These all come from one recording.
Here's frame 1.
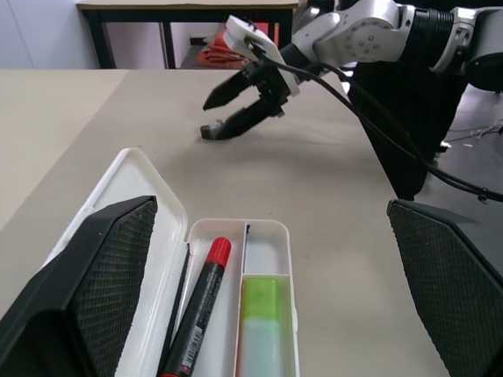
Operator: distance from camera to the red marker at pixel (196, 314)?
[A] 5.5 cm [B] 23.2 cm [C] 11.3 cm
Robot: [B]
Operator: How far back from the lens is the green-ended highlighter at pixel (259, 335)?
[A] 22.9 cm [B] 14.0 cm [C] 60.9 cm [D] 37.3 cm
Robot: [A]
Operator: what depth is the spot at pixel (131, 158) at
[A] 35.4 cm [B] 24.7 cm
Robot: [B]
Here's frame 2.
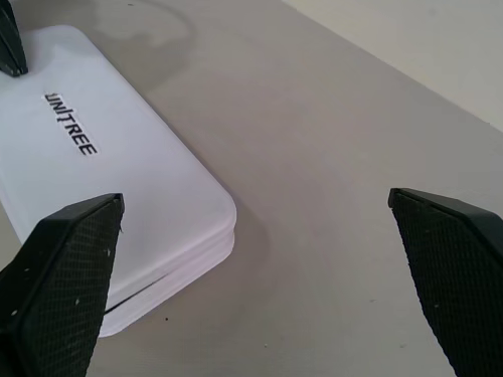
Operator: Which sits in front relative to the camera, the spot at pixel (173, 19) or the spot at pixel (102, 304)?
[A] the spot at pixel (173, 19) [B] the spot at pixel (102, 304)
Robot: [B]
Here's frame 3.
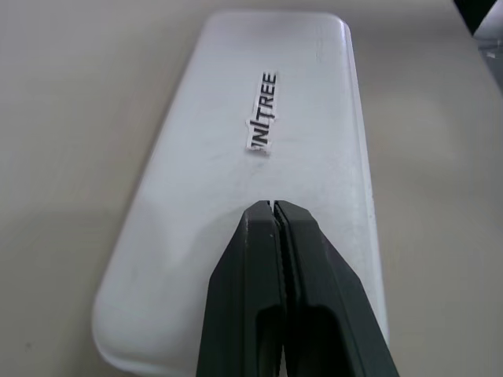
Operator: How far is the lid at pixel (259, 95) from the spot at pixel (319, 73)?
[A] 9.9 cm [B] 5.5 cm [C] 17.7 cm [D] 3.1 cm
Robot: [D]
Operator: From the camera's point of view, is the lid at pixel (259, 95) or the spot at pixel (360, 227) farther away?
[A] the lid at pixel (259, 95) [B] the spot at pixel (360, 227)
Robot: [A]
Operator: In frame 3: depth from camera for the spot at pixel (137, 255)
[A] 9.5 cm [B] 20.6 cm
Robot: [A]
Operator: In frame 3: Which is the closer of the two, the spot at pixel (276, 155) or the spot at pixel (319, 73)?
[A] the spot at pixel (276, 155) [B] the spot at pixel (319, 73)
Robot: [A]
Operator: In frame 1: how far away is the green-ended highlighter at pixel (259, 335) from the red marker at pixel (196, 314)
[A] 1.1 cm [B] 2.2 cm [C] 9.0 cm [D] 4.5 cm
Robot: [D]
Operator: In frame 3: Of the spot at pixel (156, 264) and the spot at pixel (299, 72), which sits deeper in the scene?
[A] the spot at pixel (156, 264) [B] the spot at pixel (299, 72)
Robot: [B]
